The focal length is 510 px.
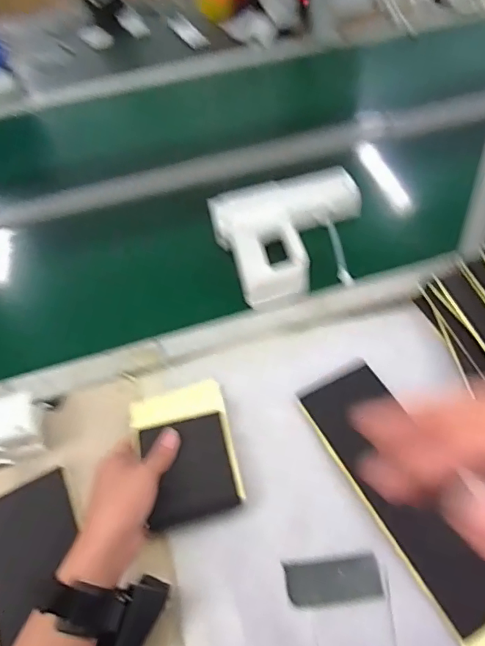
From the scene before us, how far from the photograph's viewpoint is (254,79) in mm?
1173

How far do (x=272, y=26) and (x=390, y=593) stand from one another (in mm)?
1161

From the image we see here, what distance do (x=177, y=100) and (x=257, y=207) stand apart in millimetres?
617

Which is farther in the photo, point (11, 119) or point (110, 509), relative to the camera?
point (11, 119)

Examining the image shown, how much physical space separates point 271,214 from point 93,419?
36.3 centimetres

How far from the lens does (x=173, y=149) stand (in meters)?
1.273

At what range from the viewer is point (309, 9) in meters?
1.109

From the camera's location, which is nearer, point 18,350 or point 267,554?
point 267,554

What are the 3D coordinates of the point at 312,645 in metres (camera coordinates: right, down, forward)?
(0.063, 0.283, 0.435)

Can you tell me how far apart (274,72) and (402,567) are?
104.8 centimetres

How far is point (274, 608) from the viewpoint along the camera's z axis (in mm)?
456

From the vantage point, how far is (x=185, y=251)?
1003 millimetres

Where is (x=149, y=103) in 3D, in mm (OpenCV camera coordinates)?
(-208, -503, 1214)

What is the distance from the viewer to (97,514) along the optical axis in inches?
17.41

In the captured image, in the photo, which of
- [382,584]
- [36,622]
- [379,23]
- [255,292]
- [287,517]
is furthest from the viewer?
[379,23]

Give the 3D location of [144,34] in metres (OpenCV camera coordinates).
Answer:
(-0.239, -0.725, 1.340)

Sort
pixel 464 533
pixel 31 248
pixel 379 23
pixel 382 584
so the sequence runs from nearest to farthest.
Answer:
pixel 464 533 < pixel 382 584 < pixel 31 248 < pixel 379 23

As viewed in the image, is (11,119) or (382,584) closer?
(382,584)

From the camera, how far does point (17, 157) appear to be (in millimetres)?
1259

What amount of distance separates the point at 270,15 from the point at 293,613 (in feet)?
3.857

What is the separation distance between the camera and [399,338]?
1.912 feet

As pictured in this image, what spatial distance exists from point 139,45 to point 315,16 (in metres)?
0.486

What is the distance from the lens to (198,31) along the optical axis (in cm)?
120.2
